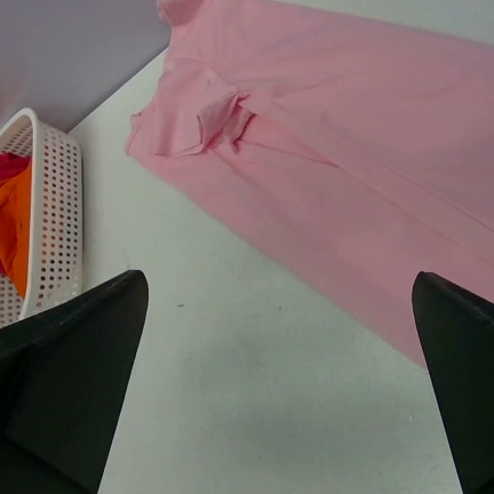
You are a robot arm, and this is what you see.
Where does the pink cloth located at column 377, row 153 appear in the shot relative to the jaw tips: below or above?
above
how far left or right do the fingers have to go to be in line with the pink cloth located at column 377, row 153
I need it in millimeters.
right by 83
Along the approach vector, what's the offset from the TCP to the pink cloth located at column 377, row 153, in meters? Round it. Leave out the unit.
0.20
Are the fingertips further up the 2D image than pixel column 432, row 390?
yes
